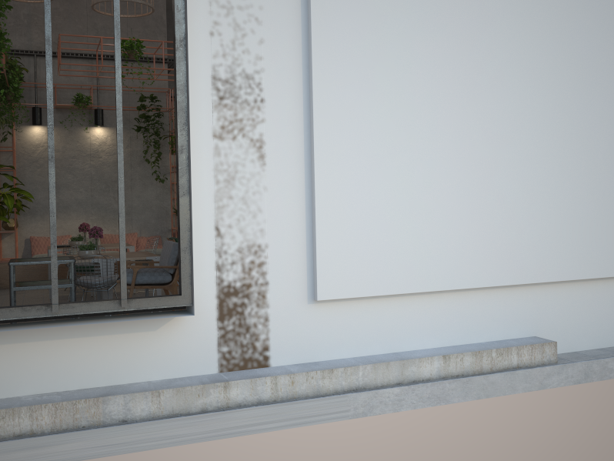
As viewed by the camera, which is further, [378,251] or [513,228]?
[513,228]

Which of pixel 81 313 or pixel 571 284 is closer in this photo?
pixel 81 313

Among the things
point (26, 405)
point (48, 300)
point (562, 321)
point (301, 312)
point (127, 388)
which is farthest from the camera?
point (48, 300)

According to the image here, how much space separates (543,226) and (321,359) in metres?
2.50

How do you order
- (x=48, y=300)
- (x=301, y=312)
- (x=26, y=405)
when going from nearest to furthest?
(x=26, y=405) → (x=301, y=312) → (x=48, y=300)

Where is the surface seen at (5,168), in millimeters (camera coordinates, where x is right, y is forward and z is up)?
(-5770, 13088, 1179)

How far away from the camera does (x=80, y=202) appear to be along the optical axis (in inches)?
568

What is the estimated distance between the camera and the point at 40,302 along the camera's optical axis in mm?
11131

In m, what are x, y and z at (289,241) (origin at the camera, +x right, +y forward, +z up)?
(-0.14, 5.60, -0.09)

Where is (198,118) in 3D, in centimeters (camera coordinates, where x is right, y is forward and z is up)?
(-84, 529, 87)

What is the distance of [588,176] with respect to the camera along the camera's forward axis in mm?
6620

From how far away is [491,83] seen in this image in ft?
20.3

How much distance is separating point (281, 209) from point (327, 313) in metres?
0.96

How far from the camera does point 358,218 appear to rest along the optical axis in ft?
18.8

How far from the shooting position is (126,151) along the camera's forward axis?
14727 mm

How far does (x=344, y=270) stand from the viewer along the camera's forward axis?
5.70 m

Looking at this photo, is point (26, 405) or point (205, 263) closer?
point (26, 405)

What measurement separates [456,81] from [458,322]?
7.15 ft

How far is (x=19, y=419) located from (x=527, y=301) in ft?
14.6

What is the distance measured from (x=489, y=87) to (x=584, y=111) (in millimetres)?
1122

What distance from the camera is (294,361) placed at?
222 inches

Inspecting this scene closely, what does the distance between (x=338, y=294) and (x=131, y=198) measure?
10055mm

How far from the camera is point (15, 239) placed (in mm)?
13176
